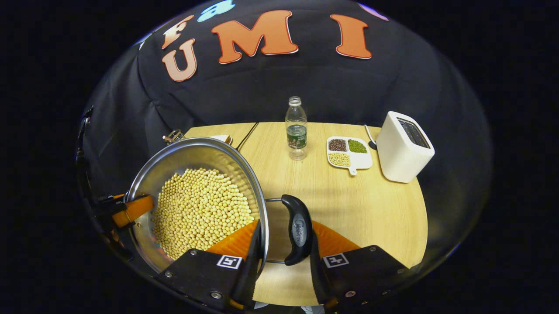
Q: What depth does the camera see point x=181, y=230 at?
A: The distance from the camera to point x=181, y=230 is 0.166 meters.
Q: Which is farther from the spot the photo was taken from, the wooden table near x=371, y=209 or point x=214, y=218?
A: Comparing point x=214, y=218 and the wooden table near x=371, y=209, the more distant object is the wooden table near x=371, y=209.
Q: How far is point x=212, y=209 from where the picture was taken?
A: From the lens, point x=212, y=209 is about 0.185 meters away.
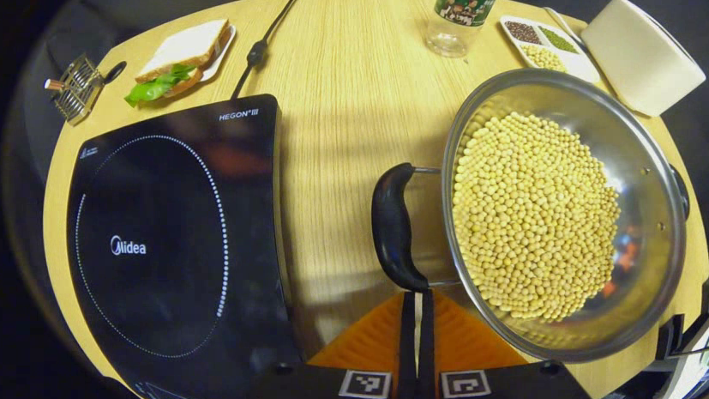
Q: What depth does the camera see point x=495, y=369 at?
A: The distance from the camera to point x=495, y=369 is 0.064 meters.
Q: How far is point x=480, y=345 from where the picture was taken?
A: From the lens, point x=480, y=345 is about 0.085 meters away.
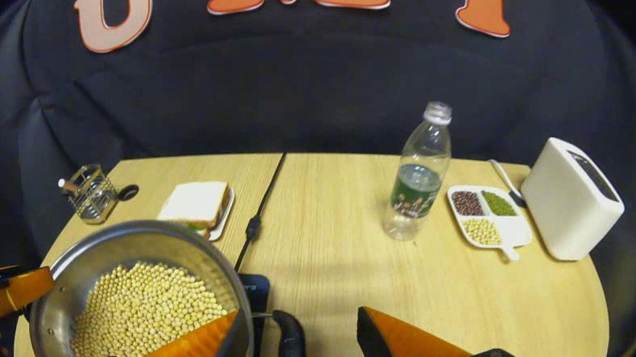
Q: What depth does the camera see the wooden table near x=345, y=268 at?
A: The distance from the camera to the wooden table near x=345, y=268 is 0.346 meters.
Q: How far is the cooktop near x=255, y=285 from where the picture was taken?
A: From the lens, the cooktop near x=255, y=285 is about 0.315 meters away.
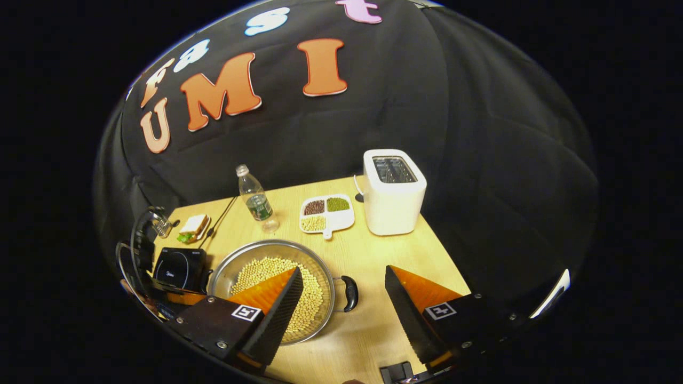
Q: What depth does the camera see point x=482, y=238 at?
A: The distance from the camera to point x=482, y=238 is 0.606 meters.
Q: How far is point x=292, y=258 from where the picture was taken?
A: From the lens, point x=292, y=258 is about 0.358 meters away.
